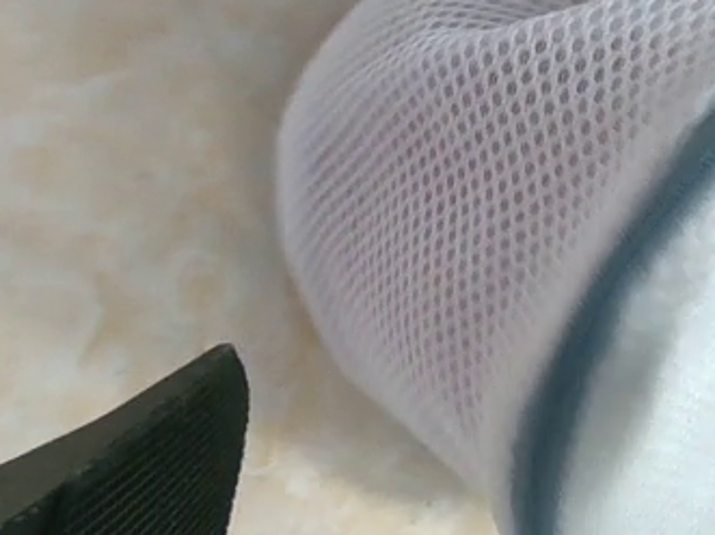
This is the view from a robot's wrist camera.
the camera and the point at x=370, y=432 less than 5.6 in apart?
No
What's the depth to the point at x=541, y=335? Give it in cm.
Around 15.8 cm.
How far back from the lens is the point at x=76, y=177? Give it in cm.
Its depth is about 28.1 cm.
